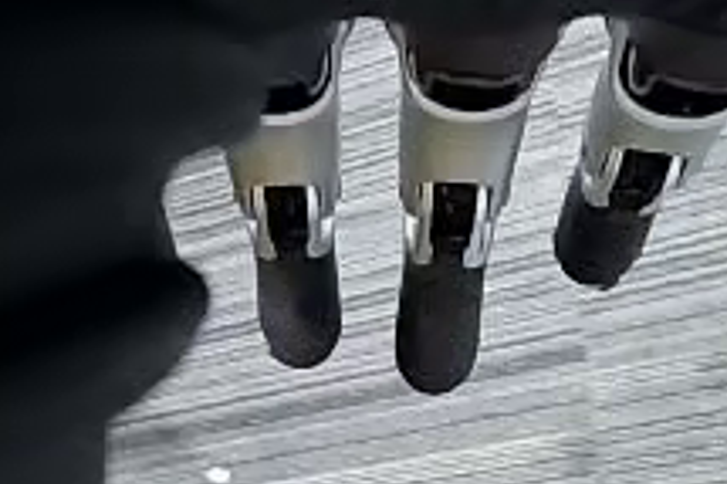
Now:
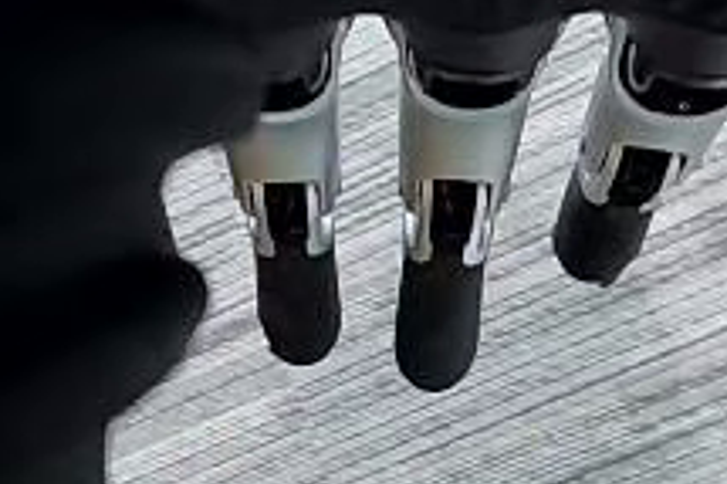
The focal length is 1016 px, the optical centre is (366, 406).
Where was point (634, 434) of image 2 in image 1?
out of view
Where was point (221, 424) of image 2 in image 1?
[510, 450]
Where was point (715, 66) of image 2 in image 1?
on the gripper
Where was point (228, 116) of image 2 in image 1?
on the gripper
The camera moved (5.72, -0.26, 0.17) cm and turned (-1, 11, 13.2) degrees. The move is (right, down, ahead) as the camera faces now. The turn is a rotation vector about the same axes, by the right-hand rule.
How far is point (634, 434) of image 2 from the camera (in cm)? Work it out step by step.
In image 1: out of view, so can't triangulate
Estimated depth ≈ 53.2 cm
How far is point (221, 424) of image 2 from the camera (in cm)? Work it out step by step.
In image 1: (510, 450)
Lens distortion: small
Without the rotation = (510, 450) rotated by (1, -11, -13.2) degrees = (320, 421)
Shift in x = 320 − 221 = 99 px
Pixels from centre = 320 − 366 = -46 px
Depth = (focal length × move right − pixels from centre × move ahead) / shift = (1016 × 5.72 − (-46) × 0.17) / 99 = (5811.52 − (-7.82)) / 99 = 5819.34 / 99 = 58.8 cm
